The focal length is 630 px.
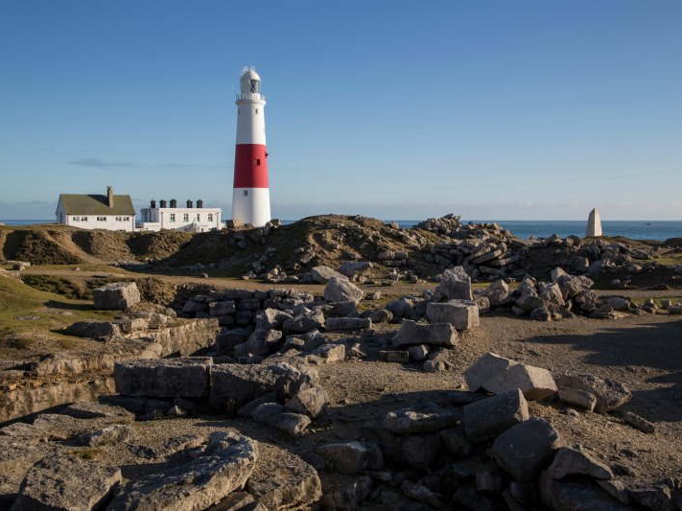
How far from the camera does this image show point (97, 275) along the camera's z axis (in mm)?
24135

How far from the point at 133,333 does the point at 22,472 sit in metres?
7.32

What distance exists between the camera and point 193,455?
25.4ft

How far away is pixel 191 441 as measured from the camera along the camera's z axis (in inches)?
327

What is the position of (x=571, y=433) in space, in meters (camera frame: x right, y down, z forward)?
(3.23, 2.51, 8.88)

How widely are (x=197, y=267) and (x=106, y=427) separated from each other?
72.0ft

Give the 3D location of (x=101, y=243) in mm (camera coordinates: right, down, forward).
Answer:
(-16427, -787, 43244)

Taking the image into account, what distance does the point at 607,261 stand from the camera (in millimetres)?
25118

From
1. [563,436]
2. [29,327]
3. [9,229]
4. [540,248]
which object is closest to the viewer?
[563,436]

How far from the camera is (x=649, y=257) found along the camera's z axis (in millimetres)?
27687

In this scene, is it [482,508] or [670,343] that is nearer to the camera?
[482,508]

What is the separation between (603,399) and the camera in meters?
9.86

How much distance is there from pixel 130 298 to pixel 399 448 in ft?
37.1

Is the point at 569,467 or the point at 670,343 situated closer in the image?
the point at 569,467

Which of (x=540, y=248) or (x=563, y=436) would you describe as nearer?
(x=563, y=436)

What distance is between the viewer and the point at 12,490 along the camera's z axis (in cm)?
709

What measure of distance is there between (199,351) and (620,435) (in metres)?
11.3

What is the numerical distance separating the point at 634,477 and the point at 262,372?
18.3 feet

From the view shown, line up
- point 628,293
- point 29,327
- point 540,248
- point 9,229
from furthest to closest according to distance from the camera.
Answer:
point 9,229 > point 540,248 > point 628,293 > point 29,327

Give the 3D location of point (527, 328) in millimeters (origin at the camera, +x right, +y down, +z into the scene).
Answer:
(4507, 1766, 15315)

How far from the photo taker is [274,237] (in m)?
31.8

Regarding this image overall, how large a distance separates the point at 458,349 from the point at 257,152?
32.6 meters

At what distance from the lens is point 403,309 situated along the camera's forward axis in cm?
1680
